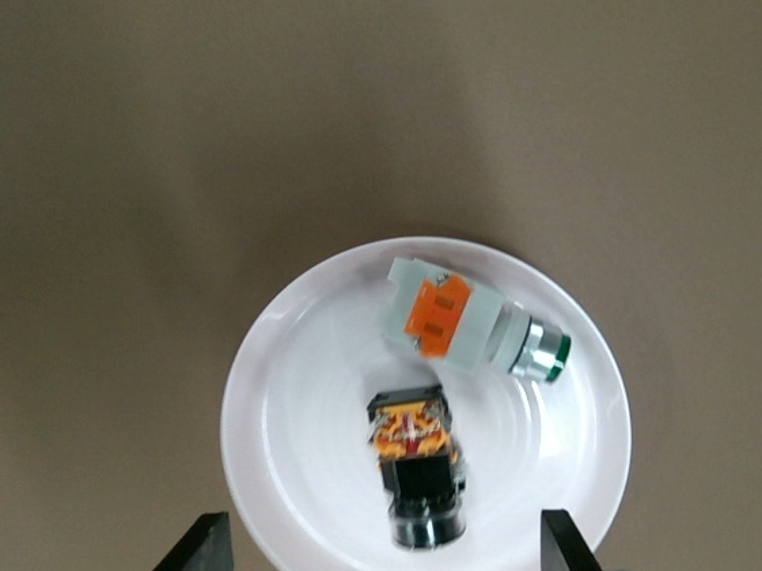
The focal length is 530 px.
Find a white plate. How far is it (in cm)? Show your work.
Location: (542, 445)
Edges: (280, 570), (568, 296)
Apparent span = sqrt((568 - 280)^2 + (570 - 296)^2) = 398 px
True span ≈ 18.5 cm
Distance = focal length * true span / apparent span = 530 * 18.5 / 398 = 24.6 cm
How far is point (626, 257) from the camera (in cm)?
23.5
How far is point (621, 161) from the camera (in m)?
0.230
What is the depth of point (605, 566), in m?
0.257
